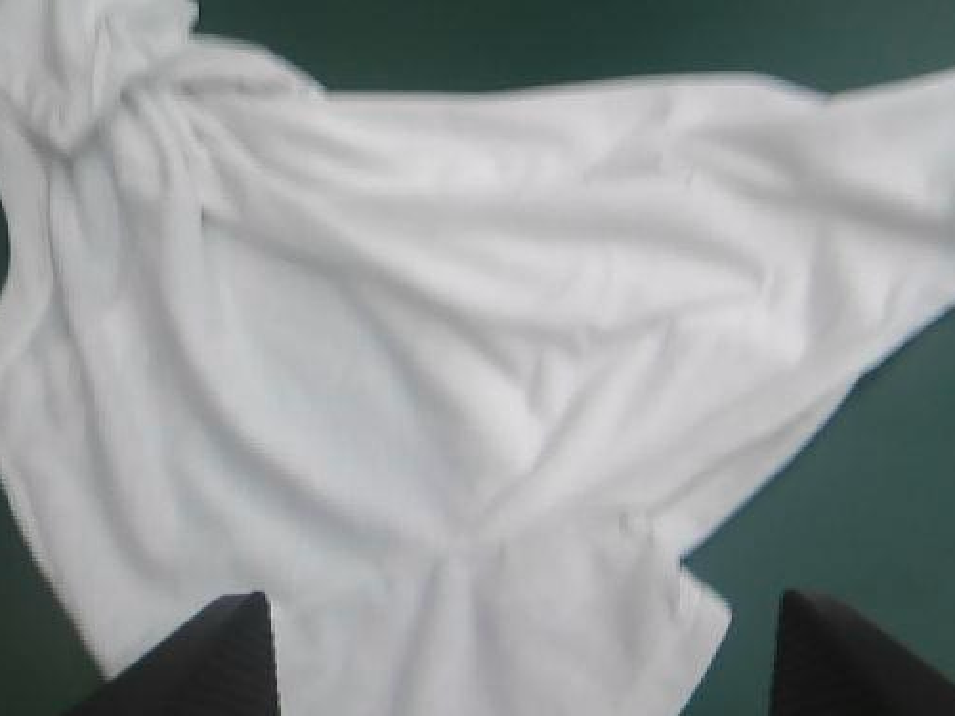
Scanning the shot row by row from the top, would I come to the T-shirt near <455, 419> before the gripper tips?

yes

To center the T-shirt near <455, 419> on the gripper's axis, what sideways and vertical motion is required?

2.6 cm to the left / 7.9 cm down

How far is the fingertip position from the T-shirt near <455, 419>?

30.2 cm

